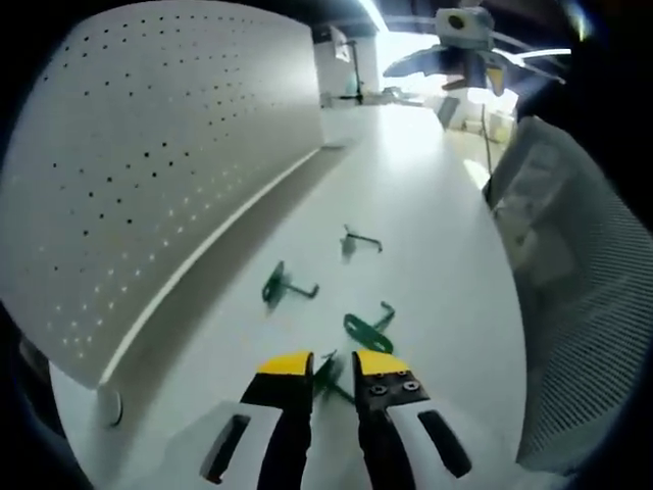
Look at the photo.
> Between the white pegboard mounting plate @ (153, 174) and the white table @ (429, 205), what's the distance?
That's roughly 355mm.
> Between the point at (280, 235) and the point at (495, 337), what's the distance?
That's roughly 261mm.
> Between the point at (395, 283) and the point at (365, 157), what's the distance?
That's roughly 358mm.
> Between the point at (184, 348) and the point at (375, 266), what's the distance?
That's roughly 206mm.
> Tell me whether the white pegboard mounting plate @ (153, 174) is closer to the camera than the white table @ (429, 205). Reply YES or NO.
YES
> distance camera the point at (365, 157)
Somewhere near 459mm.
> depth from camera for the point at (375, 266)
212mm.
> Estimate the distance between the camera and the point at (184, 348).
It's 155mm away.
